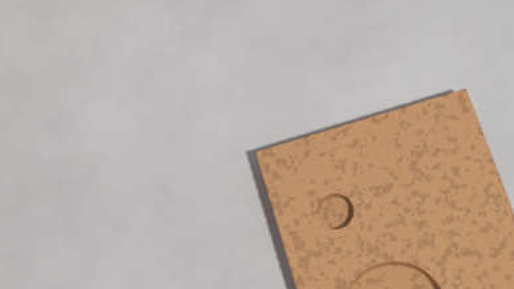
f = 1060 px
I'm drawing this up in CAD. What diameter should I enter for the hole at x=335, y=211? Roughly 0.019 meters.
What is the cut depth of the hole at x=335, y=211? Roughly 0.007 meters.
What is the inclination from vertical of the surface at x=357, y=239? Roughly 90 deg.
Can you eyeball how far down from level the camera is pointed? Roughly 71 deg.
